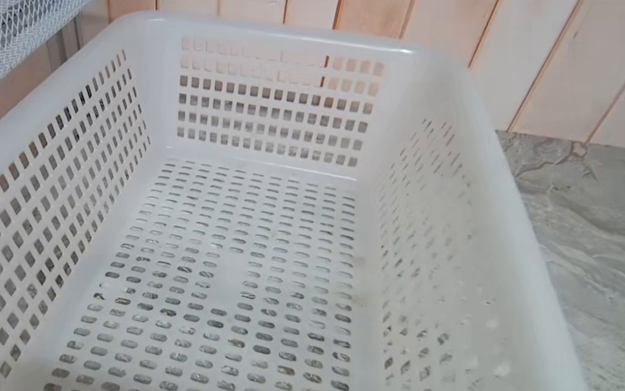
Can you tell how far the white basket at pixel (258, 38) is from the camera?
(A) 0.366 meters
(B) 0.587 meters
A
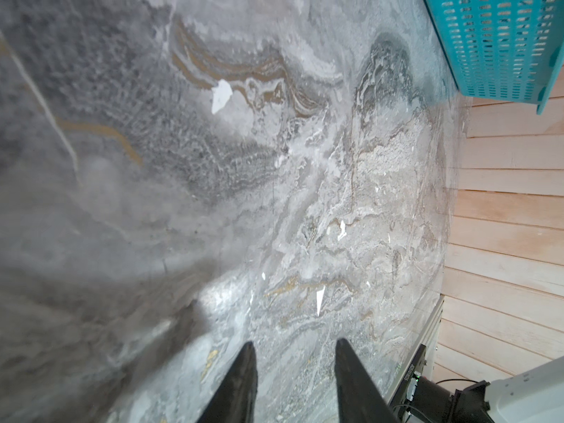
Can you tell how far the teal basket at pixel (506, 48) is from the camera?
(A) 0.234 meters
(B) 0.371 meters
A
